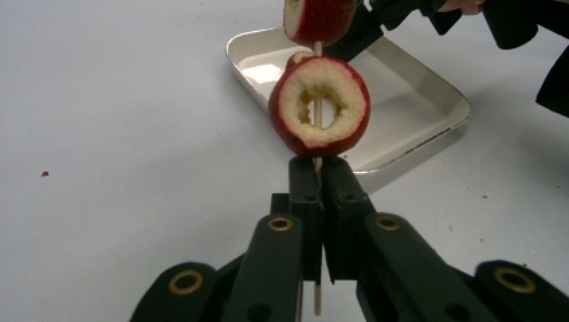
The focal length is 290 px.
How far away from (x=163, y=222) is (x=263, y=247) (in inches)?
3.83

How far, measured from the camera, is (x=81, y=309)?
11.4 centimetres

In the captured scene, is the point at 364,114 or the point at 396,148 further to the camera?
the point at 396,148

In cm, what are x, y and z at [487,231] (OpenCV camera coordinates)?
(12.0, 4.1, 17.1)

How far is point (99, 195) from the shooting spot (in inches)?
5.70

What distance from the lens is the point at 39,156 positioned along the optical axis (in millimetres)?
153

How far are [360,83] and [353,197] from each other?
0.109 ft

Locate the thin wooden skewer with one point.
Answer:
(318,114)

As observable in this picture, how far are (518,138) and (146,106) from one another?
0.284m

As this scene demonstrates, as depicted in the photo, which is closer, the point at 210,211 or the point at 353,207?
the point at 353,207

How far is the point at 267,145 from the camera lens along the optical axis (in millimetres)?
184

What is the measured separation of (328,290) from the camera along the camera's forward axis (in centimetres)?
13.3

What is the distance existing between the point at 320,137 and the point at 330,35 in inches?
1.28

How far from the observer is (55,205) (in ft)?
0.451

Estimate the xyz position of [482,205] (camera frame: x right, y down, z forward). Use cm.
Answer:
(12.4, 2.8, 18.2)

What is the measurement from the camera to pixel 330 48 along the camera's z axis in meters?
0.182

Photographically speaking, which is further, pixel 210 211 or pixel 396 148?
pixel 396 148

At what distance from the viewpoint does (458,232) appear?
6.56 inches
